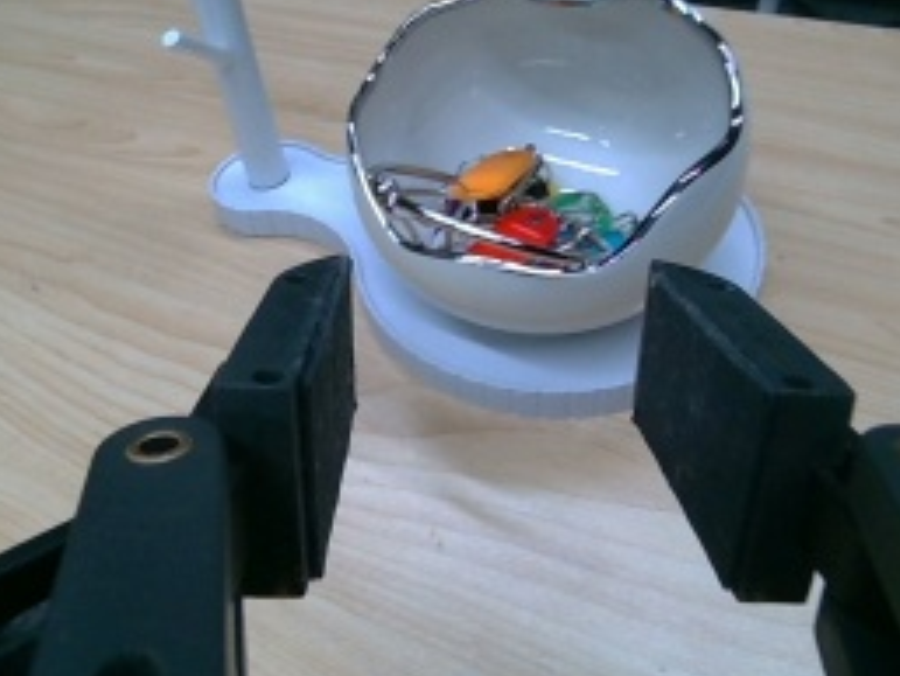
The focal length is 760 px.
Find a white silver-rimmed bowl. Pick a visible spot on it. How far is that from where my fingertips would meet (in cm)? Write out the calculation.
Where the fingertips would meet: pixel (496, 338), depth ~ 11.2 cm
White silver-rimmed bowl: pixel (565, 61), depth ~ 30.1 cm
Ahead = object depth - fingertip depth = 30.1 - 11.2 = 18.9 cm
Right of the fingertips ~ 4.2 cm
Down from the fingertips ~ -9.8 cm
Distance = sqrt(ahead**2 + right**2 + down**2) = sqrt(18.9**2 + 4.2**2 + (-9.8)**2) = 21.7 cm
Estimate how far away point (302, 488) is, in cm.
7.7
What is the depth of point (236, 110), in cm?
34.2
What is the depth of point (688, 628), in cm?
21.9
